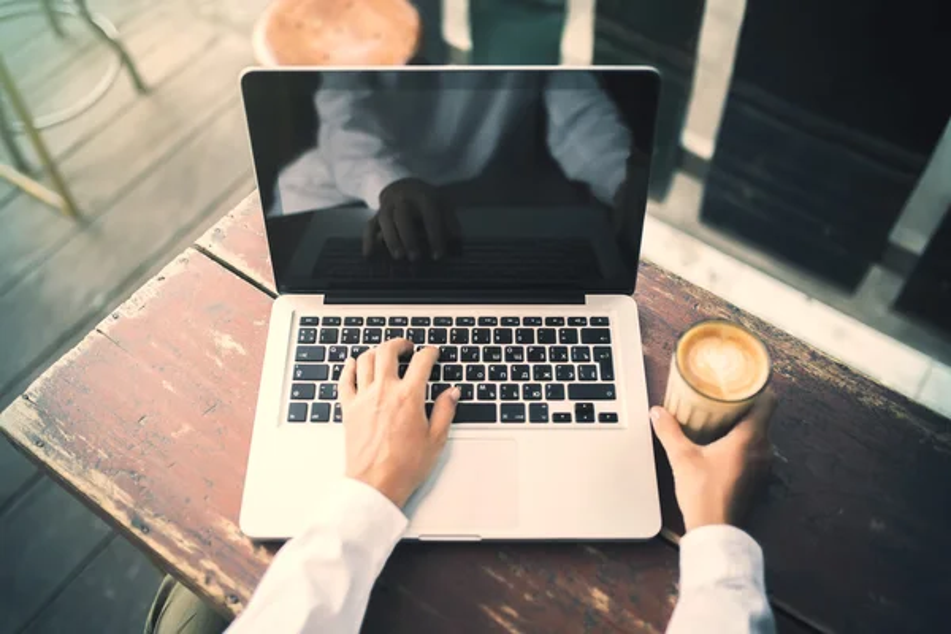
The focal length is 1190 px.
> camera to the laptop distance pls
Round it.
~1.01m
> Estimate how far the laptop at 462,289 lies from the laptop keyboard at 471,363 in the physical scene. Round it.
~0.07m
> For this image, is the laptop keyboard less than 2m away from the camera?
yes
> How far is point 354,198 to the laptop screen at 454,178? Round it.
~0.08m
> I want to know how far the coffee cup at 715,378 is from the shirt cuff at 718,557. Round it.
~0.14m
